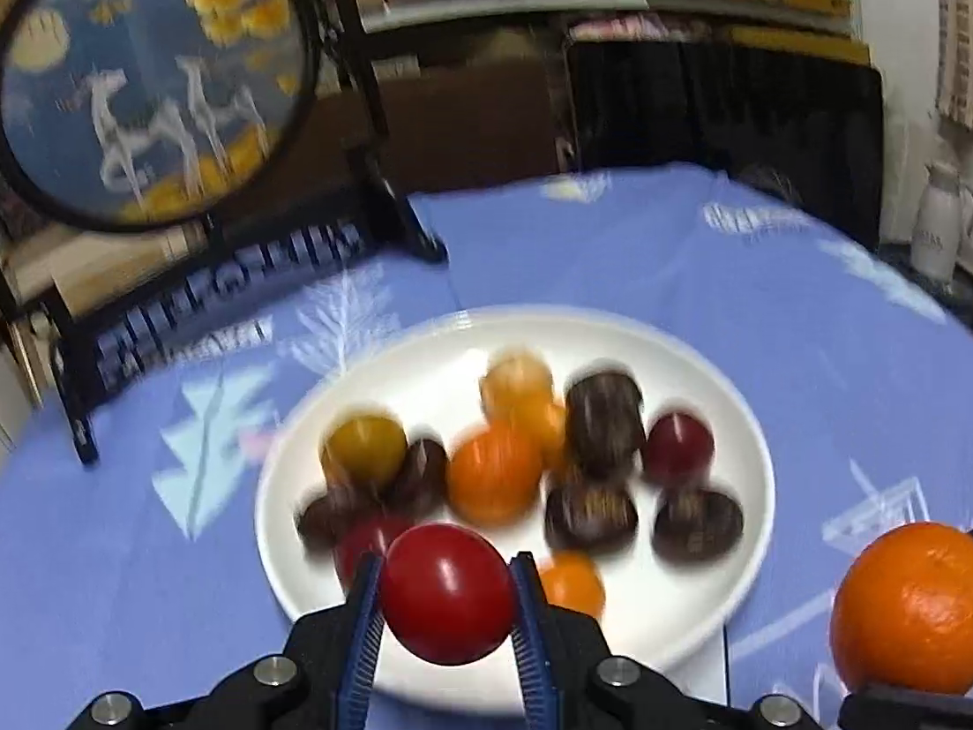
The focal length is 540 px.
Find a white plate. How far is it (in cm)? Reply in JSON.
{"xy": [660, 613], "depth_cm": 20.8}
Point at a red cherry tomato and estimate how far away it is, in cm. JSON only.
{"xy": [444, 590], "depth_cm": 10.1}
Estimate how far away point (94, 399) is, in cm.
42.3
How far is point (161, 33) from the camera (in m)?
0.311
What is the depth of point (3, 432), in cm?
110.6
